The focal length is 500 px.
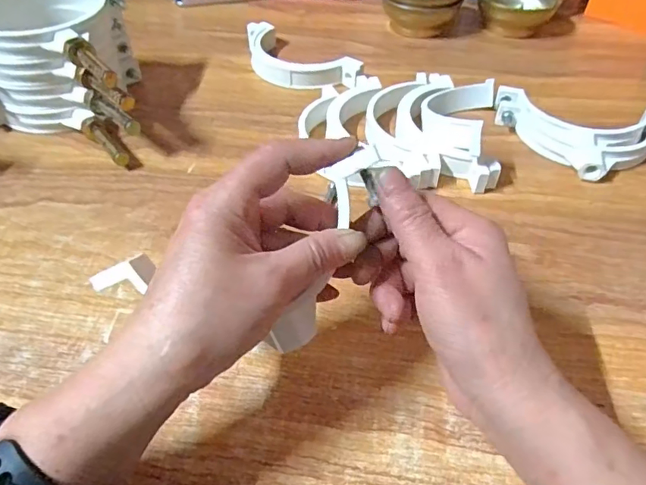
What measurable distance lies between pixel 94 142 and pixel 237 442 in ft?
0.993

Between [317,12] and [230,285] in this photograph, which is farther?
[317,12]

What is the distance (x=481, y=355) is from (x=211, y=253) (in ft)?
0.372

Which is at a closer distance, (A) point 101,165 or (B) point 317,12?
(A) point 101,165

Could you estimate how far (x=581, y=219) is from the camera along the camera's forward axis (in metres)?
0.388

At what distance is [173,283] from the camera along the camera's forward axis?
19.6 centimetres

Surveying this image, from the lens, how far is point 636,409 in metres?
0.279

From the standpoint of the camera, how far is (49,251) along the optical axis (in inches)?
14.18

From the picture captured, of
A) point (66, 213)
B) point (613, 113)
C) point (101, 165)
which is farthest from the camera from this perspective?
point (613, 113)

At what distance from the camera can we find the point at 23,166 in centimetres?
42.9

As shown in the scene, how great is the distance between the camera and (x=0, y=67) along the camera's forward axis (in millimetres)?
428

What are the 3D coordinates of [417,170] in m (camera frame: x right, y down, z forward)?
(0.074, -0.056, 0.395)

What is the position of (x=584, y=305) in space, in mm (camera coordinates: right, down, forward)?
(172, 42, 330)

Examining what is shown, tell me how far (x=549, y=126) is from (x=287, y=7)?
15.51 inches

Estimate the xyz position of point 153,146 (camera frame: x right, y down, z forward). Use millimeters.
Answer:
(-153, -86, 453)

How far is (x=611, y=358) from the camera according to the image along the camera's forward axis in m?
0.302

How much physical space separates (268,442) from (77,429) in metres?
0.112

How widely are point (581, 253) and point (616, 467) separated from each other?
0.690 ft

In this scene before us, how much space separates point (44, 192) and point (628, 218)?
462mm

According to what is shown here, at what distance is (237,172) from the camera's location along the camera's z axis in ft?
0.702

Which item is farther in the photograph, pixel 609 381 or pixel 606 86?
pixel 606 86

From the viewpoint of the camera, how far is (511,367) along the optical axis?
19.7 centimetres

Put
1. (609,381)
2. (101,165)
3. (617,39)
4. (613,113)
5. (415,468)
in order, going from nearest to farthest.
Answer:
(415,468), (609,381), (101,165), (613,113), (617,39)
